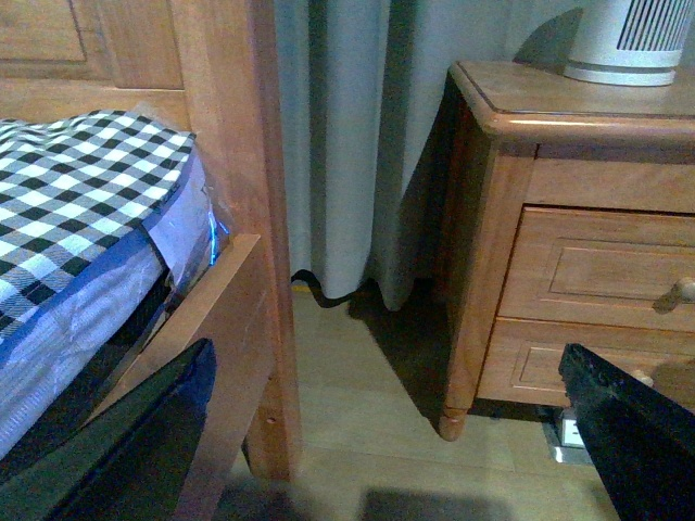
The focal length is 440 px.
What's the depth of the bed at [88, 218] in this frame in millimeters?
Roughly 233 mm.

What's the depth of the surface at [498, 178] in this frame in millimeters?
419 mm or so.

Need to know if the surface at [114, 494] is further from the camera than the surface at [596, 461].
No.

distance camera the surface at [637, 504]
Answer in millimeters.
It's about 79 mm away.

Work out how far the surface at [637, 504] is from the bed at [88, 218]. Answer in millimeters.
Around 257 mm, point to point.

